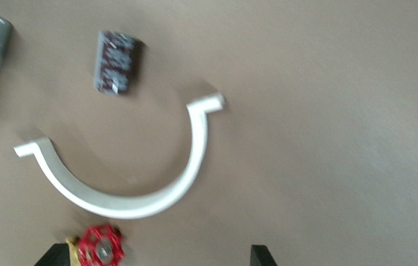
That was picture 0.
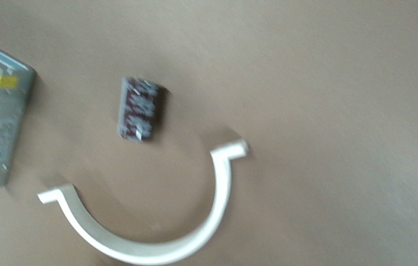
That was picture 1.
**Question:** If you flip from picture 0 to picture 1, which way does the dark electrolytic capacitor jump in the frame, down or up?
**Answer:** down

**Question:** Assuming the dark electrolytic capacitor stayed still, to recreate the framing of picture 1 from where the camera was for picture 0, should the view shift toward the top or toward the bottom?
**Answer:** toward the top

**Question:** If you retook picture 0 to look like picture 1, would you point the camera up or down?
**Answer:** up

